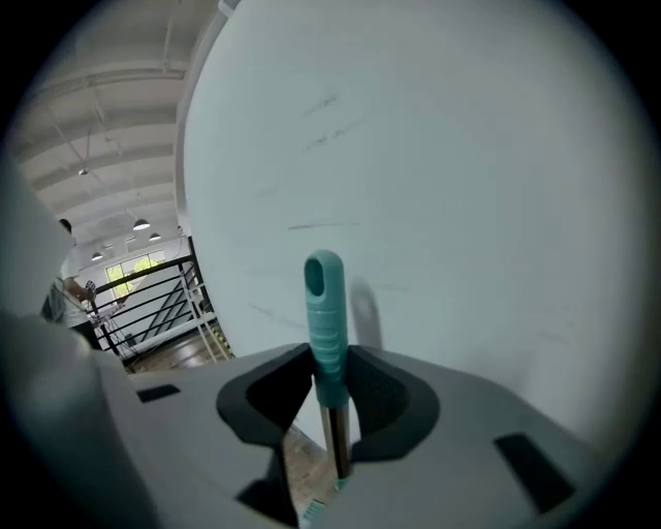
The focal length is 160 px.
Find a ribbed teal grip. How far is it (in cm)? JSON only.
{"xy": [324, 271], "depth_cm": 9.0}
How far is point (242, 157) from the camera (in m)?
0.17
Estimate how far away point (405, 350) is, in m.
0.10
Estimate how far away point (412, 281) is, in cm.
8.4
